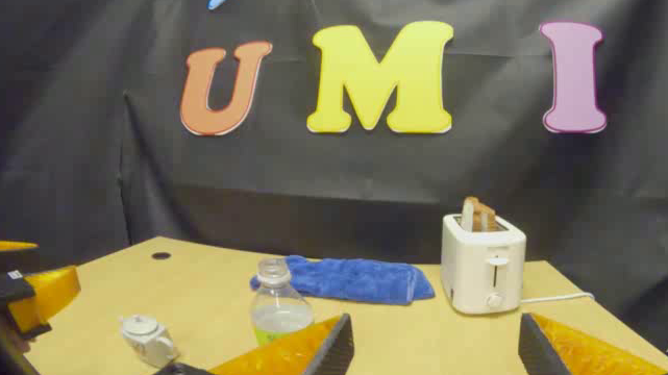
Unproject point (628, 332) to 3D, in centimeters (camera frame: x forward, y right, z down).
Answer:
(32.6, 43.4, 28.4)

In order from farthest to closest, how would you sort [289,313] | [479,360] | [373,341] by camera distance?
[373,341]
[479,360]
[289,313]

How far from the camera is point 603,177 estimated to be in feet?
1.83

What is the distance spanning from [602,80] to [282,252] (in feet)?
3.11

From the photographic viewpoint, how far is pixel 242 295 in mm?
627

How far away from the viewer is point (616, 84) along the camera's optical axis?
51.3cm

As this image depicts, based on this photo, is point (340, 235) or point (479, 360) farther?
point (340, 235)

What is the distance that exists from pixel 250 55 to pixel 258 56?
3.4 centimetres

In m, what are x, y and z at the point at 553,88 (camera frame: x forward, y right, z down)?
(0.577, 0.461, -0.249)

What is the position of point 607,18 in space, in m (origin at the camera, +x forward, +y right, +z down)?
(0.487, 0.600, -0.465)

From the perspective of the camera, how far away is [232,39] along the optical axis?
3.111ft

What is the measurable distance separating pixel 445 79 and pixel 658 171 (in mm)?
566

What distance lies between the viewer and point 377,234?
80.1 cm

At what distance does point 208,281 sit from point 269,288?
1.514 feet

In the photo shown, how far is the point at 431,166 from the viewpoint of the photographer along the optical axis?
730 millimetres

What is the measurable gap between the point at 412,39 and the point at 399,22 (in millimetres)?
70

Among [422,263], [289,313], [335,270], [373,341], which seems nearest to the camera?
[289,313]

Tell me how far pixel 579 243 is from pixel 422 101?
538 millimetres

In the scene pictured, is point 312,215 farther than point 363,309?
Yes

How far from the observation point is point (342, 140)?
0.81m

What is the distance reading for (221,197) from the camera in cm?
95.3

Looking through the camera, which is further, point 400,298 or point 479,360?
point 400,298

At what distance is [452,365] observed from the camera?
1.242 ft
